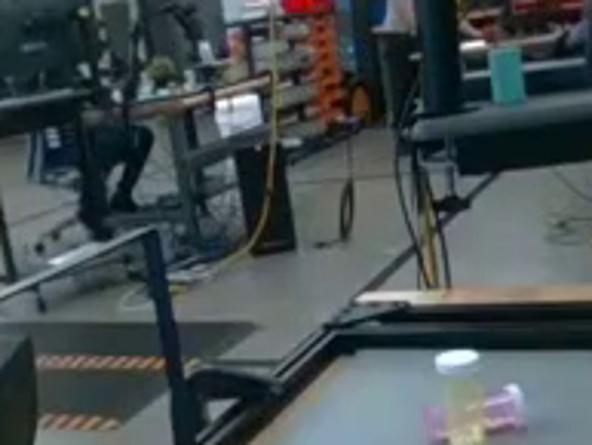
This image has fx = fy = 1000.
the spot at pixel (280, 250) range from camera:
4.04m
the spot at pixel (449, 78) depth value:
1.01m
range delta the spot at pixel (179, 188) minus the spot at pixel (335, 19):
-0.71m
